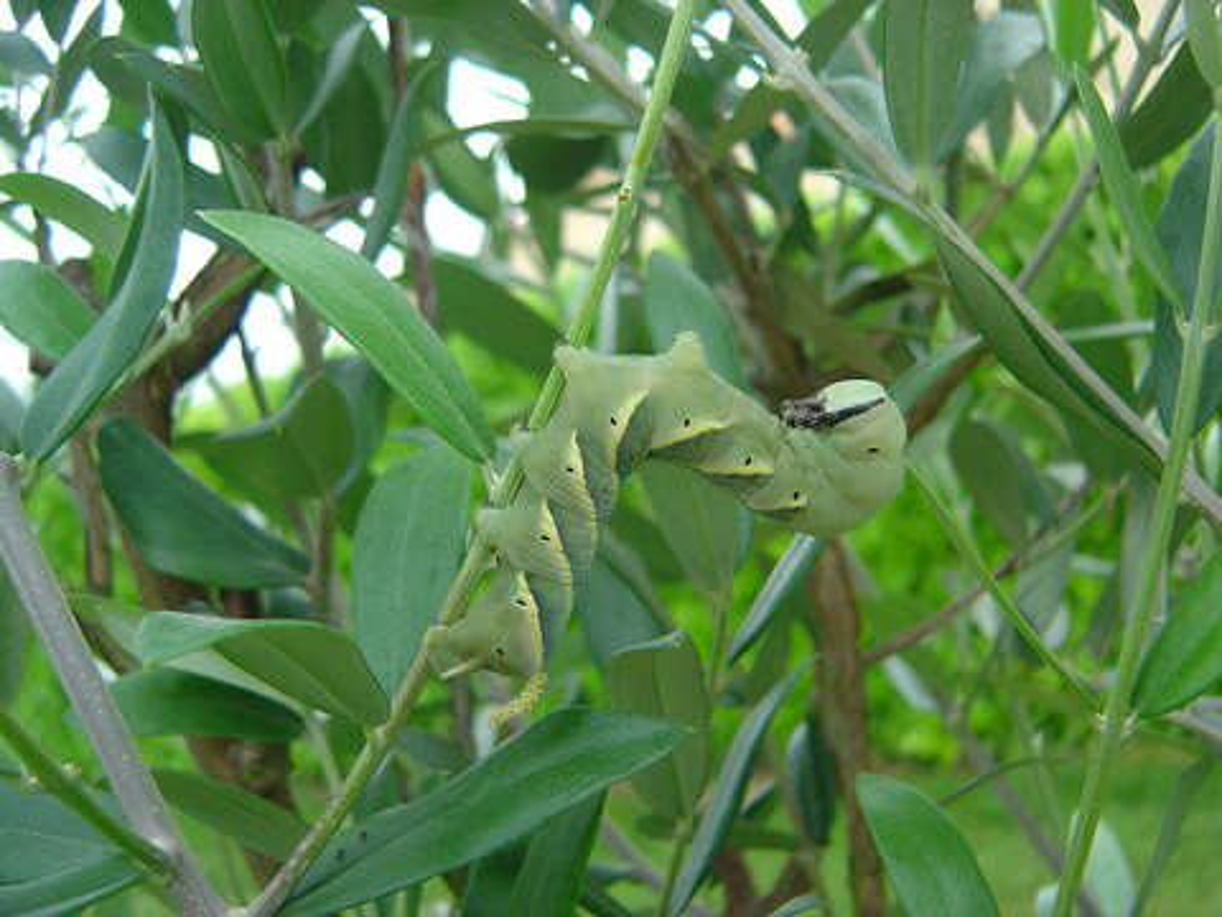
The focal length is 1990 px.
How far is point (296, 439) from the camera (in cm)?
33.6
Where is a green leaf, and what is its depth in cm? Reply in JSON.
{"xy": [120, 306], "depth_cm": 25.0}
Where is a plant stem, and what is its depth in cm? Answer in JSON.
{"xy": [996, 589], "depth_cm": 25.8}
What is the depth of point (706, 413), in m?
0.299
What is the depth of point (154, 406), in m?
0.344
